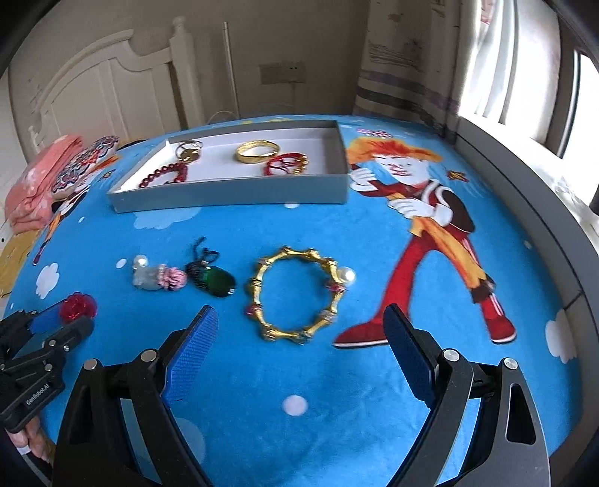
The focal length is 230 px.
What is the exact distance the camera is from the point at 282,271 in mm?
168

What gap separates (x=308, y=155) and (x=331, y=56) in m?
0.709

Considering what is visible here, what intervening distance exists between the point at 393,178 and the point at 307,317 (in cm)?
19.4

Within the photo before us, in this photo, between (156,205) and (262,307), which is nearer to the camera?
(262,307)

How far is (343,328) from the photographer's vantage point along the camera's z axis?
5.40 inches

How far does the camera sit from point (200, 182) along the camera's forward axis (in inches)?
7.85

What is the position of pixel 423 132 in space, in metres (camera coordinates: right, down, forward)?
(0.245, -0.232, 0.374)

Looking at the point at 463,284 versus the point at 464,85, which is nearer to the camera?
the point at 463,284

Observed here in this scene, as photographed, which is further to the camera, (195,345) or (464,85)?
(464,85)

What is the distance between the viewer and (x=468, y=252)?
0.560 ft

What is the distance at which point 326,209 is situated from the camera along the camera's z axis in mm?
211

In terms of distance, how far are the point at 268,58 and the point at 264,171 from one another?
2.474 feet

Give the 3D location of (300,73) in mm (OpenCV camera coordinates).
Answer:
(-1, -673, 706)

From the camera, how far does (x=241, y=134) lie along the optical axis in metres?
0.322

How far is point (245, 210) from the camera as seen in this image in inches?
8.51

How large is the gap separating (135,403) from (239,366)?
3.34 inches

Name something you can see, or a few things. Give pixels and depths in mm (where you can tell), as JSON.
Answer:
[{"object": "gold bracelet", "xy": [297, 294]}, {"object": "raised grey ledge", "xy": [531, 202]}, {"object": "green pendant", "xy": [215, 281], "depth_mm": 157}]

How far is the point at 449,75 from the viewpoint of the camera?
0.888 ft
